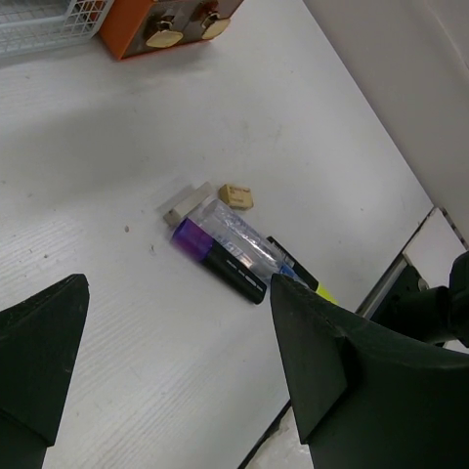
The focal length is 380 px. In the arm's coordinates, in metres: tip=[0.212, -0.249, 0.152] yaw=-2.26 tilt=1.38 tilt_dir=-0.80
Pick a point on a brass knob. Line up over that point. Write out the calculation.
Brass knob: at (163, 38)
Going straight down, the gripper lands at: (71, 346)
Offset right in the image: about 0.037 m
Offset up in the image: about 0.291 m
Image right, in the arm's axes = (cos(yaw), sin(yaw)) = (cos(-2.26), sin(-2.26)) = (-0.636, -0.772)
Image up, in the arm's axes = (-sin(yaw), cos(yaw)) = (0.772, -0.636)
Move = offset right * image right + offset up * image up = 0.037 * (-0.636, -0.772) + 0.291 * (0.772, -0.636) = (0.201, -0.214) m
New position = tip + move = (0.212, -0.249) + (0.201, -0.214) = (0.413, -0.463) m
Distance to move = sqrt(0.201^2 + (-0.214)^2) = 0.294 m
Lined up to begin with (within 0.02 m)? 0.294 >= 0.02, so no
